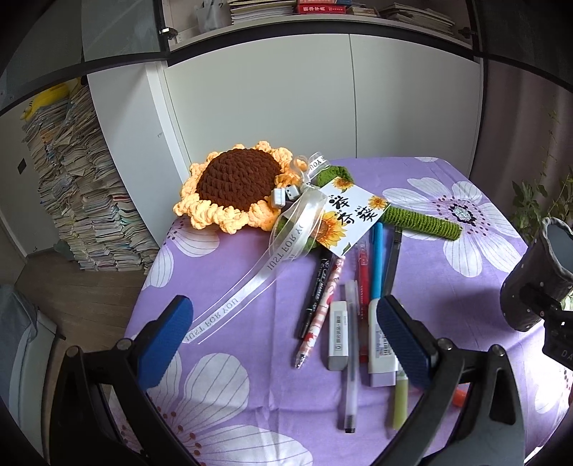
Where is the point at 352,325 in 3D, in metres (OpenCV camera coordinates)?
(0.057, 0.080, 0.176)

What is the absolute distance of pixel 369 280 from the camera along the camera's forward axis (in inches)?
8.21

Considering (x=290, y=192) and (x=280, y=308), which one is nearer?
(x=280, y=308)

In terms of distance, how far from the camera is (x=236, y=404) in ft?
0.446

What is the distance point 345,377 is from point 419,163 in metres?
0.436

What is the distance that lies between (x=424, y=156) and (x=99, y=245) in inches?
61.87

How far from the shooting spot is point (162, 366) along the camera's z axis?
0.225ft

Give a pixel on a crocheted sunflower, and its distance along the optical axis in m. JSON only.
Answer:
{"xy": [236, 183], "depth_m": 0.277}

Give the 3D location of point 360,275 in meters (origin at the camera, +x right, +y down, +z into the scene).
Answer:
(0.074, 0.042, 0.215)

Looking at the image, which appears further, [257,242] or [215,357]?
[257,242]

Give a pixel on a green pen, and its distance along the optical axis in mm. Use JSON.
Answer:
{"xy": [400, 398], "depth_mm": 117}

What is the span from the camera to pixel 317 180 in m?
0.307

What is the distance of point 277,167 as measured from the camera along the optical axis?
0.316 meters

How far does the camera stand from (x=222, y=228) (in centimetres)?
25.2

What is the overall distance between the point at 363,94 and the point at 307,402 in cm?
66.7

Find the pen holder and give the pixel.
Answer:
[537,279]

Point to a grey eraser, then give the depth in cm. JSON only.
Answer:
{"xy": [338, 333], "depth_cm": 16.8}

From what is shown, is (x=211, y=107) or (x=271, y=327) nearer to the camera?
(x=271, y=327)

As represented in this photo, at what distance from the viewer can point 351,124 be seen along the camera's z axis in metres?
0.563

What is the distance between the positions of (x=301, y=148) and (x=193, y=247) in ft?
1.495

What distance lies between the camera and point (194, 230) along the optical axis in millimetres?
314
